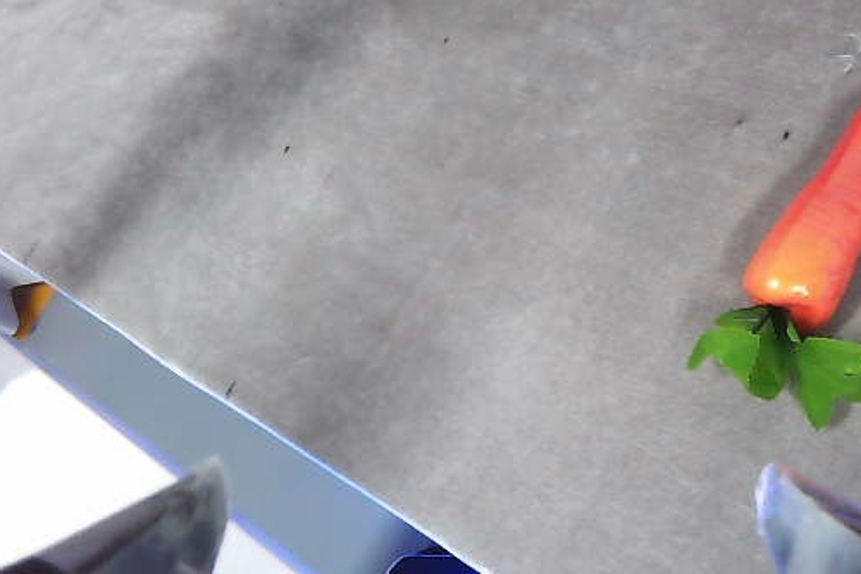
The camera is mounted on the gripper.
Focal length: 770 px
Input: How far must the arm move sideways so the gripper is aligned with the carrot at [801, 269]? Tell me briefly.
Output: Around 126 millimetres right.
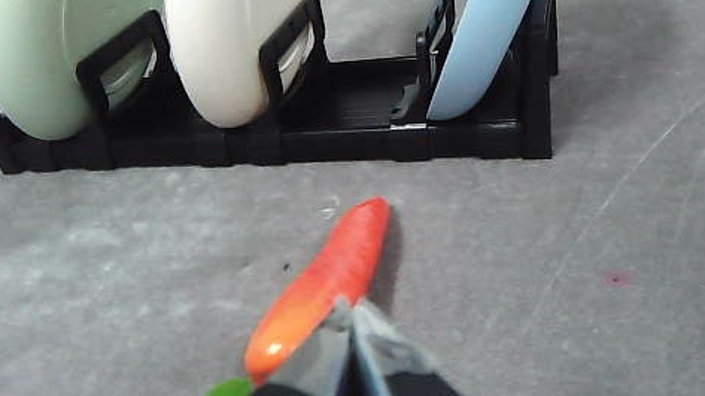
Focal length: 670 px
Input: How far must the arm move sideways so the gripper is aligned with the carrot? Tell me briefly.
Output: Around 4 millimetres left.
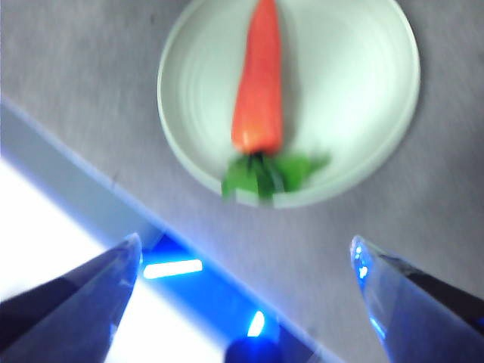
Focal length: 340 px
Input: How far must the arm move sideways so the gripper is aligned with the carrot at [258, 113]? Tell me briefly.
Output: Around 8 millimetres right.
